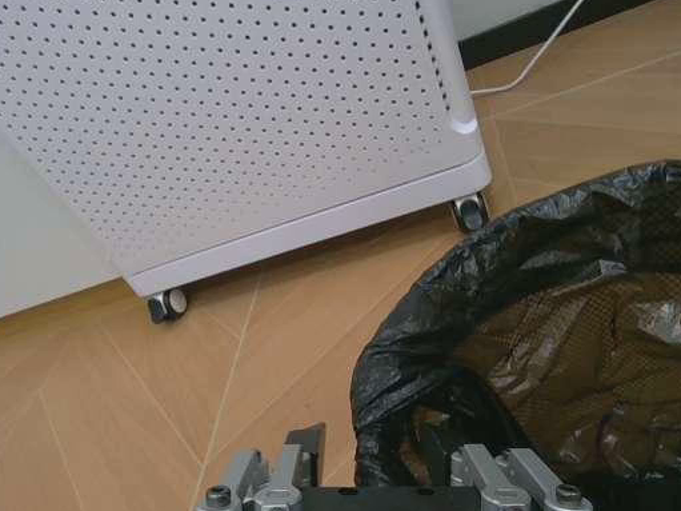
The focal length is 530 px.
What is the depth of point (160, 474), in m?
0.625
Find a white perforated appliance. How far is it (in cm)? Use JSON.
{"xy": [220, 132], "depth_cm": 62.2}
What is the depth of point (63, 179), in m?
0.678
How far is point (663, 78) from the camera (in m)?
0.769
